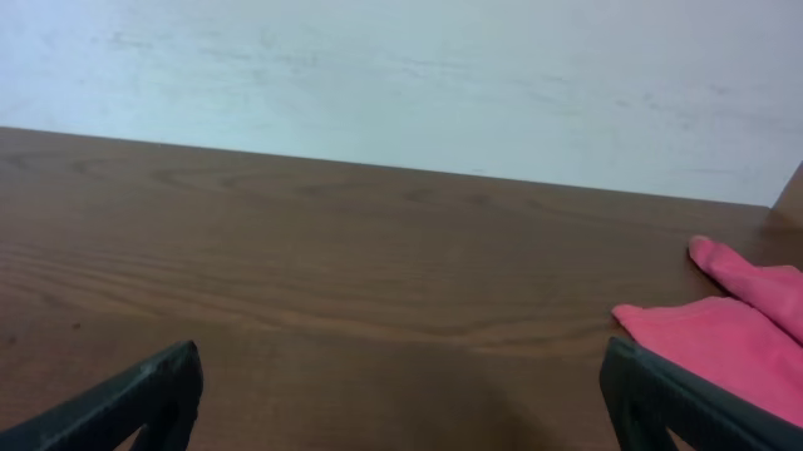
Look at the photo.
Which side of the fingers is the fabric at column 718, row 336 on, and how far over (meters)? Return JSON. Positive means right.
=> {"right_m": 0.273}
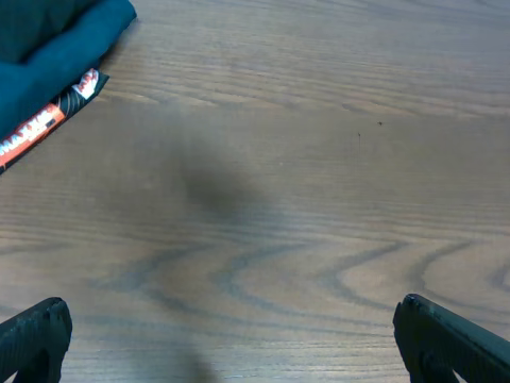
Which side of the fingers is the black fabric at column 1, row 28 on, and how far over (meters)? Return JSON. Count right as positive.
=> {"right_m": -0.209}
